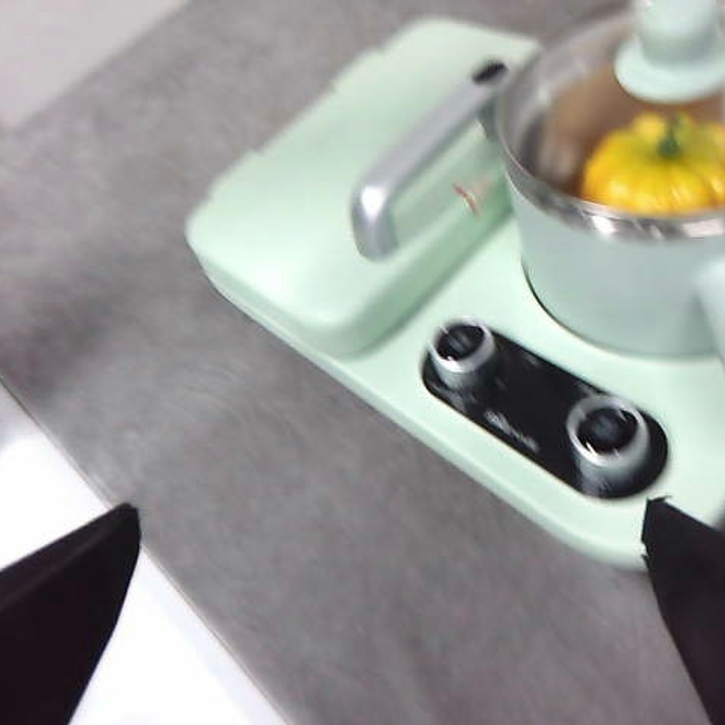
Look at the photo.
Input: Is the yellow ribbed pumpkin sitting left or right of the fingertips?
Output: Right.
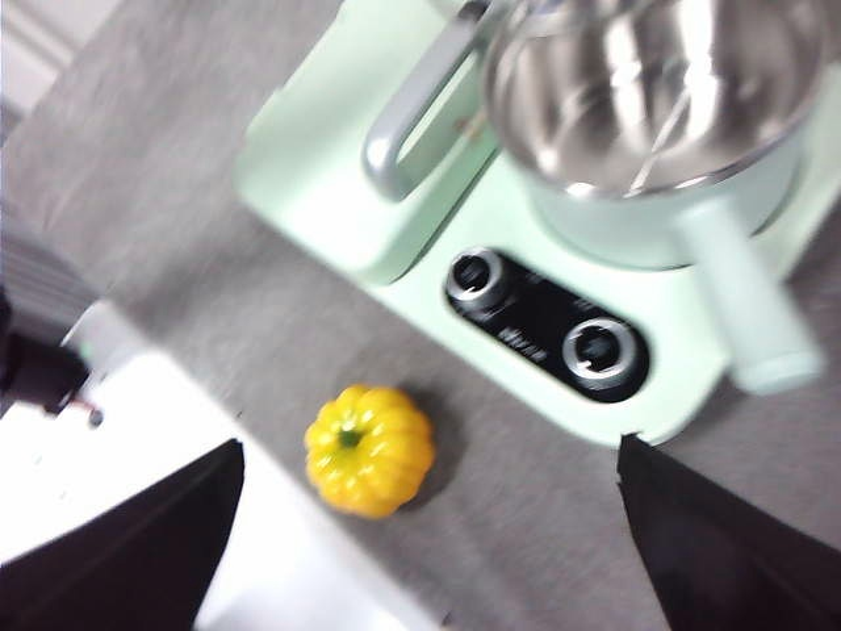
Input: Is the yellow-orange pumpkin sitting left or right of the fingertips?
Output: Left.
